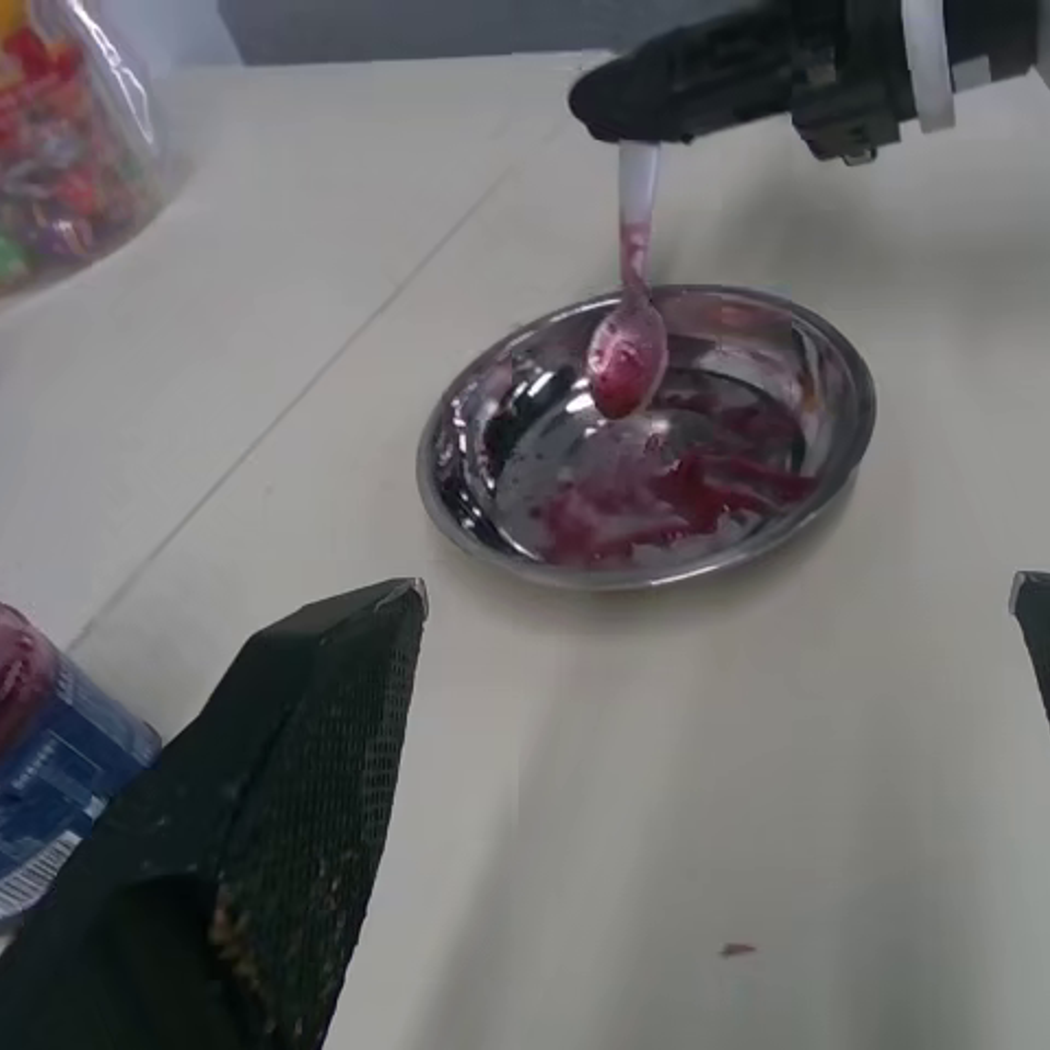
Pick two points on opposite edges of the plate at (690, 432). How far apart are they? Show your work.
Real span ~ 13.6 cm
Edges: (419, 470), (874, 407)
Apparent span = sqrt((874 - 419)**2 + (470 - 407)**2) = 459 px
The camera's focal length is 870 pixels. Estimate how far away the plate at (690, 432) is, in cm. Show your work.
Distance = focal length * real span / apparent span = 870 * 13.6 / 459 = 25.8 cm
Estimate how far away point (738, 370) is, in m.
0.287
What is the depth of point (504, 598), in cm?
25.4
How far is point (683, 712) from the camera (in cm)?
21.7
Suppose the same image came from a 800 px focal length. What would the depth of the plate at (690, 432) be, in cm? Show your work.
Distance = focal length * real span / apparent span = 800 * 13.6 / 459 = 23.7 cm
